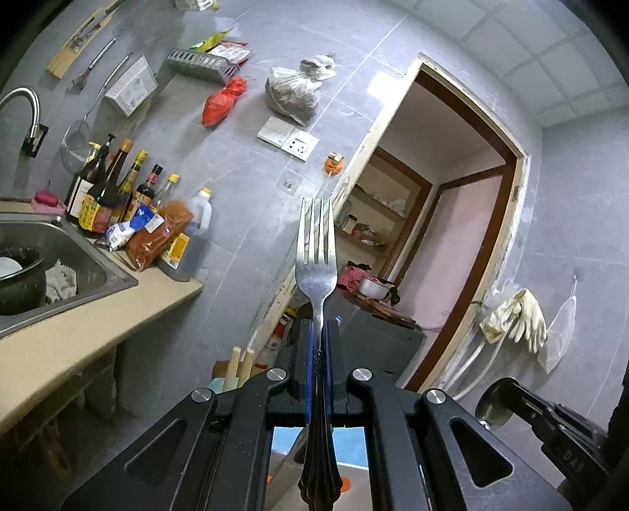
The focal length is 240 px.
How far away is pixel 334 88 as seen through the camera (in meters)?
0.647

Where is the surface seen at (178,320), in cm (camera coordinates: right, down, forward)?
(-43.4, 17.4, 65.9)

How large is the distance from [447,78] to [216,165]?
1.033 meters

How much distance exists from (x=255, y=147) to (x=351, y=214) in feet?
4.974

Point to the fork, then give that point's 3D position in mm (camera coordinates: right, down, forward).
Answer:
(316, 251), at (0, -9, 156)

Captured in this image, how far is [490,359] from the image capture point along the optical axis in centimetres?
67.4

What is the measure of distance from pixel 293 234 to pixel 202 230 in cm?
25.6

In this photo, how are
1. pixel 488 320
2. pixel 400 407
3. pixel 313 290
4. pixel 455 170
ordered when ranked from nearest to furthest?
1. pixel 400 407
2. pixel 313 290
3. pixel 488 320
4. pixel 455 170

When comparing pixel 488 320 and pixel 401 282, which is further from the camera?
pixel 401 282

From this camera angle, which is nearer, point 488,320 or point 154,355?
point 154,355

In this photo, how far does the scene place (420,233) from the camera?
190.4 centimetres

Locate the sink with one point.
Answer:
(90, 267)

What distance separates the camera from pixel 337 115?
0.661 metres

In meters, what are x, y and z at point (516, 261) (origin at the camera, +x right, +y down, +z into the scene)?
(0.888, -0.017, 0.797)

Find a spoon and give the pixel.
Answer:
(491, 409)

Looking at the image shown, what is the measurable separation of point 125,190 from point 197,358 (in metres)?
0.568

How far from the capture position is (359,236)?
6.745 ft

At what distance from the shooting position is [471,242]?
122.9 cm

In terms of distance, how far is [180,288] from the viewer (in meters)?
0.541

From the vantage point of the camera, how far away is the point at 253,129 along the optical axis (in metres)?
0.633
